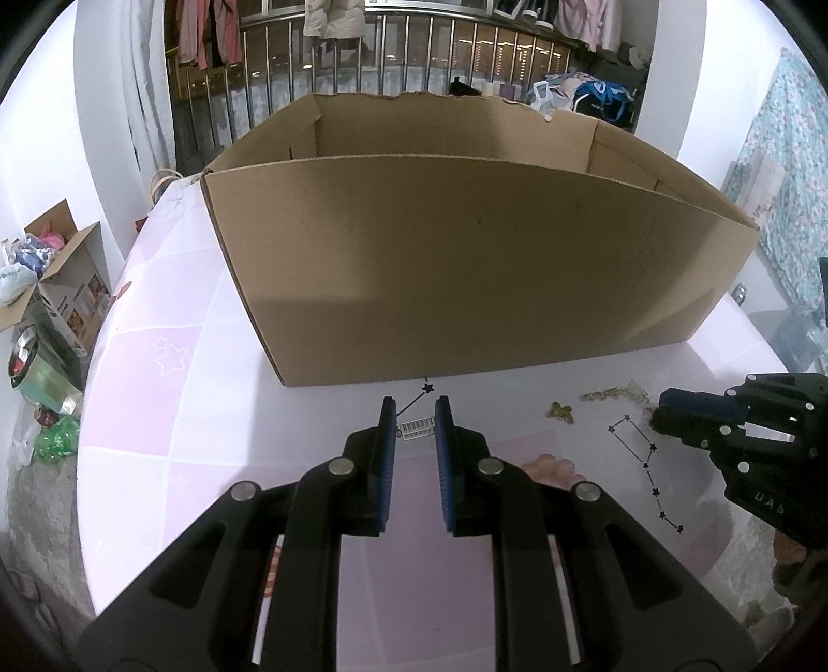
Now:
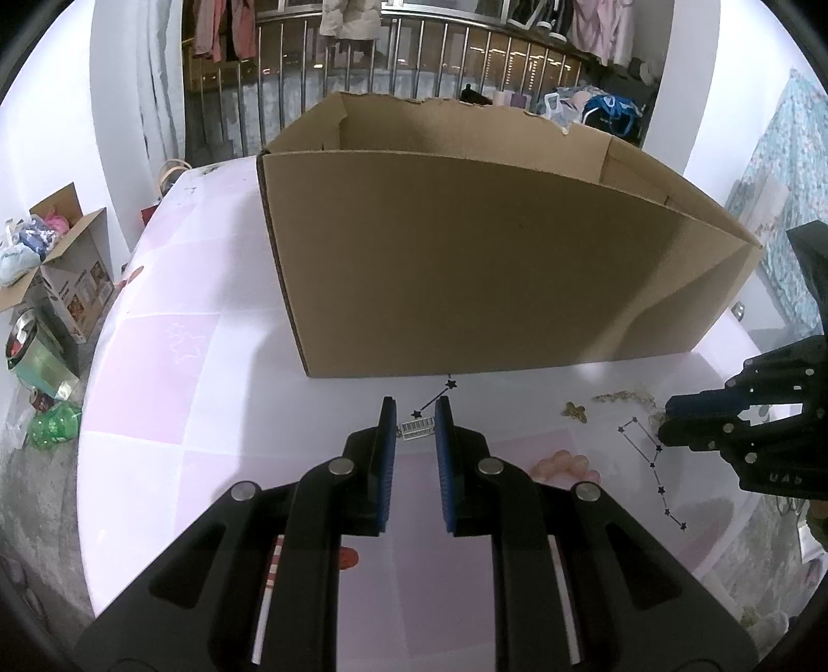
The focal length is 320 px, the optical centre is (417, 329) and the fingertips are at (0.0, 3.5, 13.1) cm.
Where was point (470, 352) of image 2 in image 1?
[446, 354]
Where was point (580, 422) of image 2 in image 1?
[566, 423]
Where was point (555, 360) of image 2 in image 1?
[538, 358]
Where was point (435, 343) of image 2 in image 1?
[405, 347]
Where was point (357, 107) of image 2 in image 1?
[331, 107]
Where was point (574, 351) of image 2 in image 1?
[559, 348]
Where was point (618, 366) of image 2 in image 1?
[610, 361]
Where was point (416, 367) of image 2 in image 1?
[392, 372]
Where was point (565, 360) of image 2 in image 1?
[550, 357]
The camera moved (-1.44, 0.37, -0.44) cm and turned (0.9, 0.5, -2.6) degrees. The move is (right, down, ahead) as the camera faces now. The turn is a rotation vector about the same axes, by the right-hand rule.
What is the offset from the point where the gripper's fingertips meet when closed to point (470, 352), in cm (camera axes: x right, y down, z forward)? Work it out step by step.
Same point in image 1: (446, 354)
Lens distortion: small
Without the rotation = (446, 354) rotated by (-0.9, -0.5, 2.6) degrees = (442, 360)
Disparity in x = 442 - 470 = -28 px
Pixels from centre = 442 - 417 = 25 px
Depth = (focal length * move right - pixels from centre * move ahead) / disparity = (320 * (-1.44) - 25 * (-0.44)) / (-28) = (-460.8 - (-11)) / (-28) = -449.8 / (-28) = 16.1 cm
Right of the camera = (x - centre x) * depth / focal length = (470 - 417) * 16.1 / 320 = 2.7 cm
Down from the camera = (y - centre y) * depth / focal length = (352 - 329) * 16.1 / 320 = 1.2 cm
Offset = (right, down, depth) - fingertips = (2.7, 1.2, 16.1) - (0.0, 3.5, 13.1) = (2.7, -2.3, 3.0) cm
Would closing now pinch that exact spot? no
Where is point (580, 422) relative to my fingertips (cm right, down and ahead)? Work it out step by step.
Same point in image 1: (566, 423)
Lens distortion: too large to triangulate
Depth by eye ~ 15.2 cm
Right of the camera ~ 8.8 cm
Down from the camera ~ 5.0 cm
Offset = (right, down, depth) - fingertips = (8.8, 5.0, 15.2) - (0.0, 3.5, 13.1) = (8.8, 1.5, 2.1) cm
Would closing now pinch that exact spot? no
